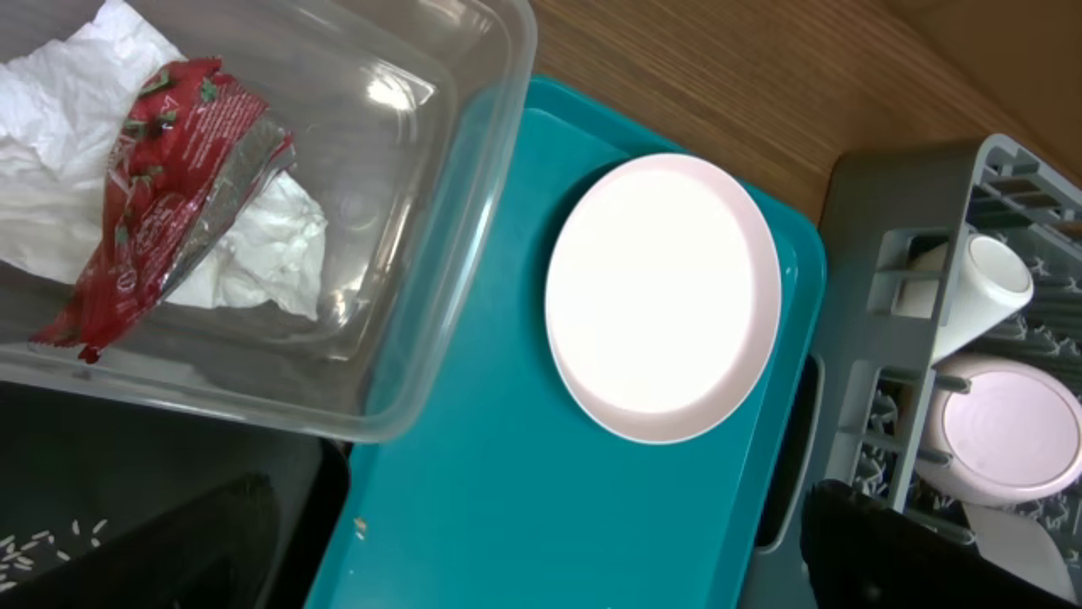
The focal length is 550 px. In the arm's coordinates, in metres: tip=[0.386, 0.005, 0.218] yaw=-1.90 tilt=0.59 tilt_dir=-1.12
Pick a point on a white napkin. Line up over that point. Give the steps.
White napkin: pixel (70, 85)
Going straight down, the gripper lands at: (399, 376)
Error right in the image ≈ -0.117 m
Error up in the image ≈ 0.113 m
Image right, in the arm's axes = (cos(yaw), sin(yaw)) = (cos(-1.90), sin(-1.90)) = (-0.323, -0.946)
Image up, in the arm's axes = (-sin(yaw), cos(yaw)) = (0.946, -0.323)
Move = error right × image right + error up × image up = -0.117 × (-0.323, -0.946) + 0.113 × (0.946, -0.323) = (0.145, 0.074) m
Goal = tip + move = (0.386, 0.005) + (0.145, 0.074) = (0.531, 0.079) m
Distance to move = √(0.145² + 0.074²) = 0.163 m
Lined up before the move (within 0.02 m)? 0.163 ≥ 0.02, so no
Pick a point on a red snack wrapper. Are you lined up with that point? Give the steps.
Red snack wrapper: pixel (200, 149)
Going straight down, the gripper lands at: (399, 376)
Error right in the image ≈ -0.070 m
Error up in the image ≈ 0.087 m
Image right, in the arm's axes = (cos(yaw), sin(yaw)) = (cos(-1.90), sin(-1.90)) = (-0.323, -0.946)
Image up, in the arm's axes = (-sin(yaw), cos(yaw)) = (0.946, -0.323)
Move = error right × image right + error up × image up = -0.070 × (-0.323, -0.946) + 0.087 × (0.946, -0.323) = (0.105, 0.038) m
Goal = tip + move = (0.386, 0.005) + (0.105, 0.038) = (0.491, 0.043) m
Distance to move = √(0.105² + 0.038²) = 0.112 m
Lined up (within 0.02 m)? 0.112 ≥ 0.02, so no
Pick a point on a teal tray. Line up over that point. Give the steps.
Teal tray: pixel (528, 513)
Going straight down, the gripper lands at: (399, 376)
Error right in the image ≈ 0.098 m
Error up in the image ≈ -0.111 m
Image right, in the arm's axes = (cos(yaw), sin(yaw)) = (cos(-1.90), sin(-1.90)) = (-0.323, -0.946)
Image up, in the arm's axes = (-sin(yaw), cos(yaw)) = (0.946, -0.323)
Move = error right × image right + error up × image up = 0.098 × (-0.323, -0.946) + (-0.111) × (0.946, -0.323) = (-0.137, -0.057) m
Goal = tip + move = (0.386, 0.005) + (-0.137, -0.057) = (0.249, -0.052) m
Distance to move = √((-0.137)² + (-0.057)²) = 0.148 m
Lined up before the move (within 0.02 m)? 0.148 ≥ 0.02, so no
